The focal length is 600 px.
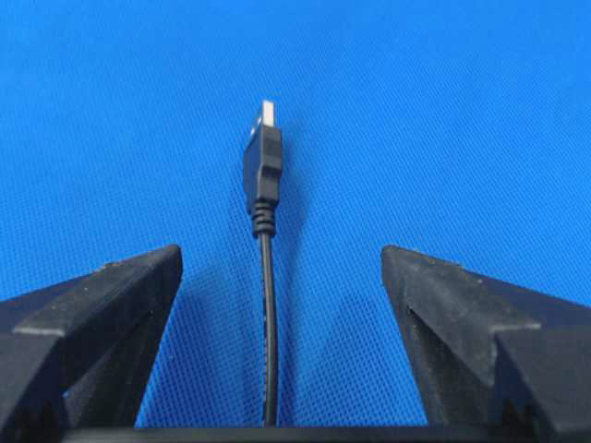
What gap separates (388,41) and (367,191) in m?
0.070

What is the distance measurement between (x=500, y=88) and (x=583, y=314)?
0.140 m

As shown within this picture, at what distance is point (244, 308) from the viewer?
0.564 ft

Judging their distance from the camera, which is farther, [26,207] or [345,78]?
[345,78]

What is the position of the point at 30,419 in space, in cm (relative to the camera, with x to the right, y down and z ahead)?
(-3.7, 2.7, 8.5)

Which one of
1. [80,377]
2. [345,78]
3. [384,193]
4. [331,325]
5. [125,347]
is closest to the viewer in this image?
[80,377]

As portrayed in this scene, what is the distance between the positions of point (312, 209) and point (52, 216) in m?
0.080

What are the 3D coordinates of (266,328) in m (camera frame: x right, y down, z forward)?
(-0.007, 0.026, 0.159)

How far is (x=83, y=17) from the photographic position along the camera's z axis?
22.5cm

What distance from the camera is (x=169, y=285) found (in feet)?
0.475

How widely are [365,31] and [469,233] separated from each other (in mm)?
92

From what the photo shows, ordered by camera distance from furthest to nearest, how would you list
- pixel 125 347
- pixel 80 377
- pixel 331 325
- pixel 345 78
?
pixel 345 78 > pixel 331 325 > pixel 125 347 > pixel 80 377

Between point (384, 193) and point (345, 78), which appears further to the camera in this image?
point (345, 78)

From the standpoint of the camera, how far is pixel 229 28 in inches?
8.95

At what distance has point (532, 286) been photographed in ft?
0.593

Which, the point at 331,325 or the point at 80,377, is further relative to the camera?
the point at 331,325

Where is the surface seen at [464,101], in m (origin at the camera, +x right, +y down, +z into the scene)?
(0.063, -0.047, 0.217)

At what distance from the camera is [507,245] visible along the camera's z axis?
187 millimetres

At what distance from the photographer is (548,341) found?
0.296 feet

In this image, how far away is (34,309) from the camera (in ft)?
0.345

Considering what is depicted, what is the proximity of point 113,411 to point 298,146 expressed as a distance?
0.365ft

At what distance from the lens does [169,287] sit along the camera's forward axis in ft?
0.475

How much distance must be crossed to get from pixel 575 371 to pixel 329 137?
0.445ft
